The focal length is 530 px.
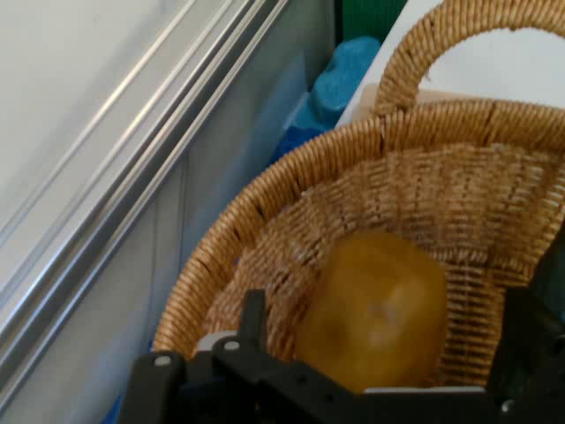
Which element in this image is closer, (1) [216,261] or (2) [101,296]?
(1) [216,261]

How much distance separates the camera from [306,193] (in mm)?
251

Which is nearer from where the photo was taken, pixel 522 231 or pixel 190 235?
pixel 522 231

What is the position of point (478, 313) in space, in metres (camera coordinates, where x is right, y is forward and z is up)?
(0.096, 0.264, -0.050)

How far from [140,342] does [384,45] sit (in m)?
0.41

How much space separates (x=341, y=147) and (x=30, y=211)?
0.24 meters

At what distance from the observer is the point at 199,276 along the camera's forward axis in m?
0.22

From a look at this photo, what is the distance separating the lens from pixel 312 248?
0.27m

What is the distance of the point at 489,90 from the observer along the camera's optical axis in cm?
36.1

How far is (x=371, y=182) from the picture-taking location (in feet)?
0.87

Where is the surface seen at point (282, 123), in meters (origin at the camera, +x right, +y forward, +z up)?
(-0.001, 0.744, 0.124)

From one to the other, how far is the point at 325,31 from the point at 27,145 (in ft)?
1.59

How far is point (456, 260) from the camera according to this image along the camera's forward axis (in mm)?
277

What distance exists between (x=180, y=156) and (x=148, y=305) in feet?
0.73

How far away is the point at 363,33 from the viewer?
0.67 metres

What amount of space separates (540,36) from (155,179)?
0.979 feet

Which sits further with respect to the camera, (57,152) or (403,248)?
(57,152)

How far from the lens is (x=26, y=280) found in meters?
0.35

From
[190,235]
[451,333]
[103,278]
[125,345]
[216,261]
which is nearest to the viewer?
[216,261]

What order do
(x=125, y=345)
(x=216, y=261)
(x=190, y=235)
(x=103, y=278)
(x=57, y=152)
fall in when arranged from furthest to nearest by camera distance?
(x=190, y=235)
(x=125, y=345)
(x=103, y=278)
(x=57, y=152)
(x=216, y=261)

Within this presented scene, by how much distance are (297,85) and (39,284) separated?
1.604 ft

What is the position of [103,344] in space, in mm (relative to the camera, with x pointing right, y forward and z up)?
(-178, 534, -131)

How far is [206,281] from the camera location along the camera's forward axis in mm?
224
